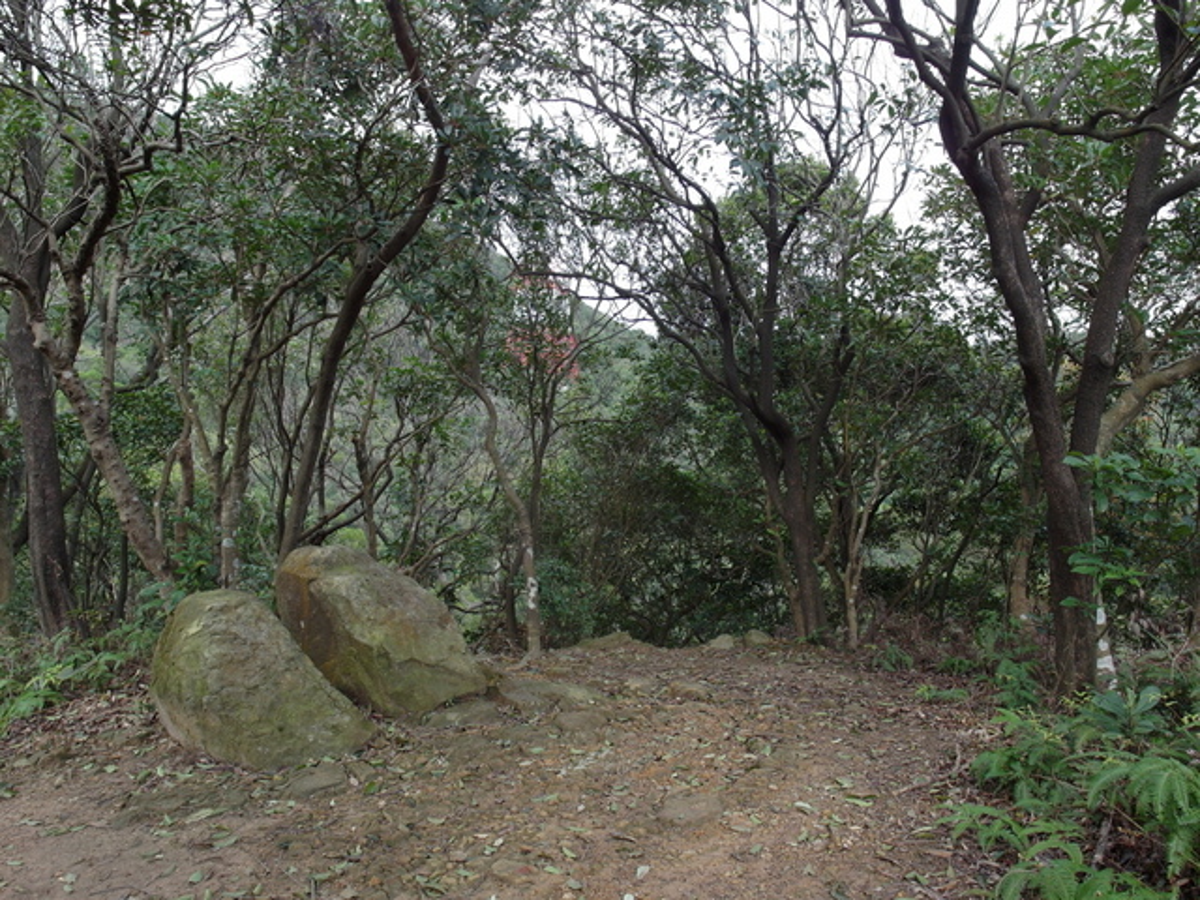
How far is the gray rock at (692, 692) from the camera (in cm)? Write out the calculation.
Endpoints: (668, 687), (711, 694)
Physical span ≈ 34.4 cm
Apparent span = √((711 - 668)² + (694 - 687)²) = 44 px
Focal length ≈ 830 px
Distance from the camera = focal length × physical span / apparent span = 830 × 34.4 / 44 = 648.9 cm
